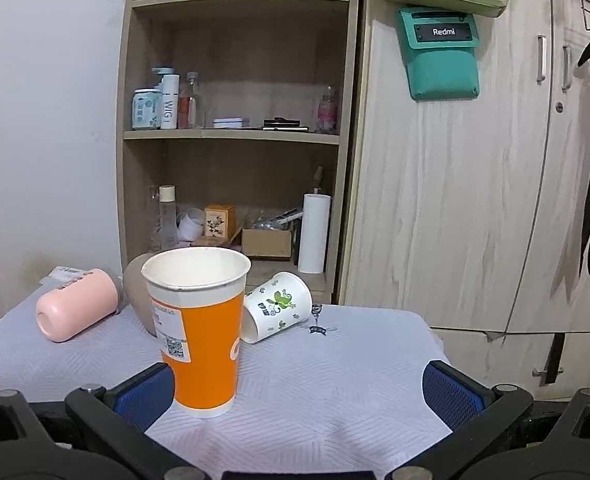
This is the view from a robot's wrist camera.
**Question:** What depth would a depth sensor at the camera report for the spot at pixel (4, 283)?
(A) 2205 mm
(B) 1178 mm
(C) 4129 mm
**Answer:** (B) 1178 mm

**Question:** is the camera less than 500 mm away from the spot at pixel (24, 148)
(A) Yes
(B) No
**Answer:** (B) No

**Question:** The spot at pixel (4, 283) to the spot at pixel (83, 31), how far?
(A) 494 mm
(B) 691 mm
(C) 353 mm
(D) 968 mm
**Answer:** (D) 968 mm

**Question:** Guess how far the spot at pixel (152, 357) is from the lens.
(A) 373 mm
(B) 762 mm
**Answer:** (A) 373 mm

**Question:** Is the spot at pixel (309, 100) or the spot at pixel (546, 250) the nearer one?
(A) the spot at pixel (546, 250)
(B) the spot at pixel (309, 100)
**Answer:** (A) the spot at pixel (546, 250)

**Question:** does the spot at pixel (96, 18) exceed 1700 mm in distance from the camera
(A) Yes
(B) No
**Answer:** (B) No

